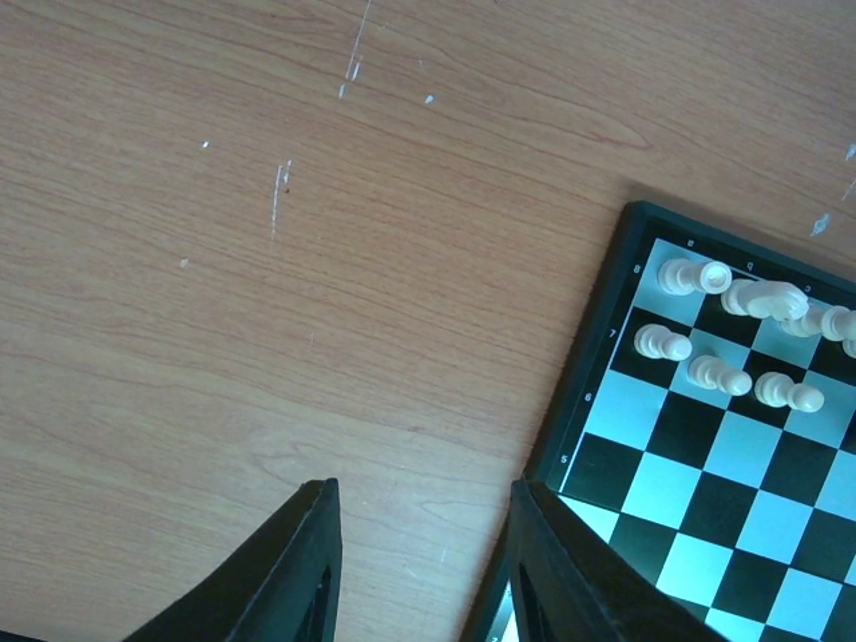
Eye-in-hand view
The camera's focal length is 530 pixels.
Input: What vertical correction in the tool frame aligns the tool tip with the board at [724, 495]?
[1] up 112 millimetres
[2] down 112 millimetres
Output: 2
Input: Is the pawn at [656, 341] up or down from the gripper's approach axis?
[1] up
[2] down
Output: 2
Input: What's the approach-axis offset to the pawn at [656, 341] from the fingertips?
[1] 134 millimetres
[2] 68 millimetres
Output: 1
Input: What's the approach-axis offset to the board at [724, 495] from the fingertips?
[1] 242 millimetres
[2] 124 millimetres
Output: 2
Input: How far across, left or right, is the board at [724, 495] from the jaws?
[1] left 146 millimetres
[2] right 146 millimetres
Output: 2
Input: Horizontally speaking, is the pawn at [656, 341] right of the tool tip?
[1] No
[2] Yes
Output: 2
